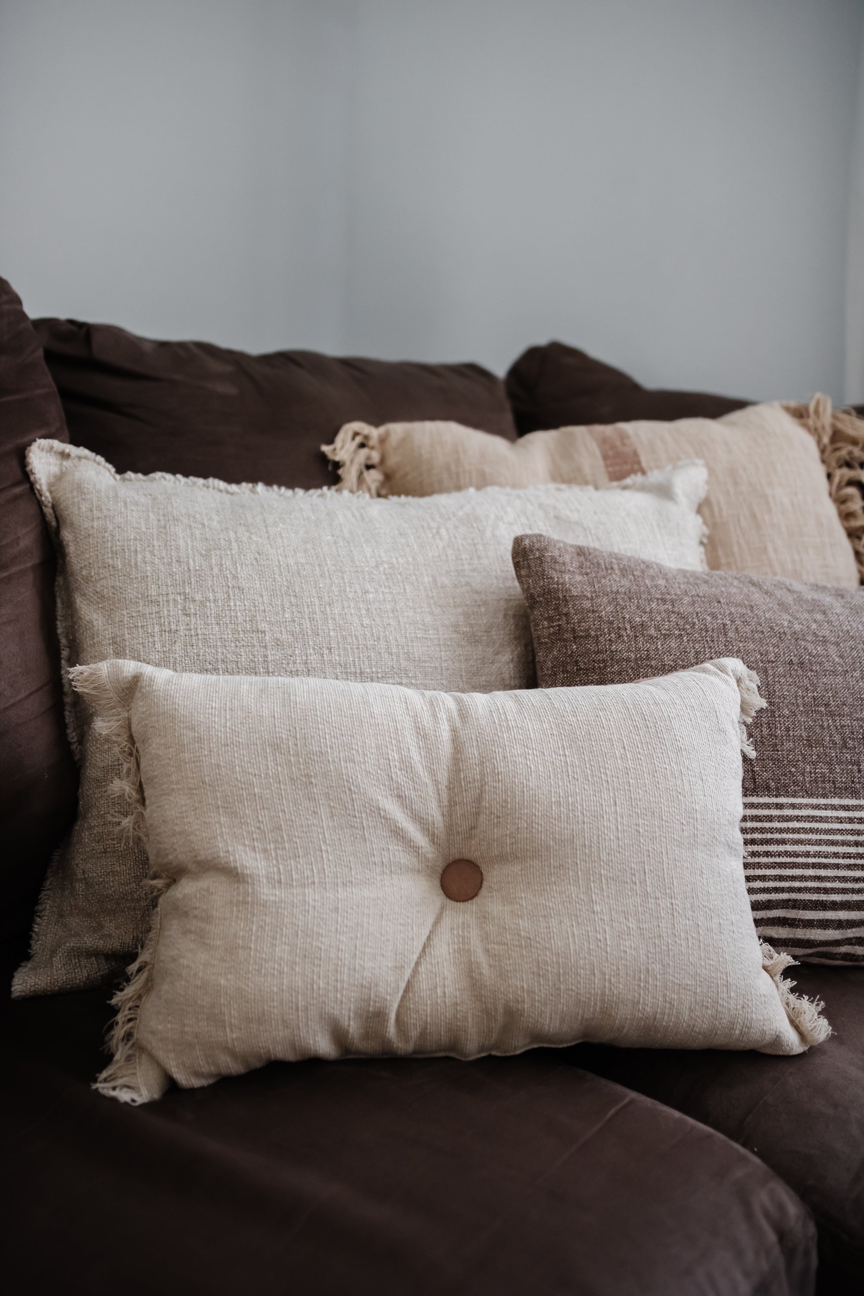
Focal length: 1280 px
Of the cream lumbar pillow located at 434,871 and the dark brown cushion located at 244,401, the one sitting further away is the dark brown cushion.
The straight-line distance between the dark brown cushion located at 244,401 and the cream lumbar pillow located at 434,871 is 2.3 ft.
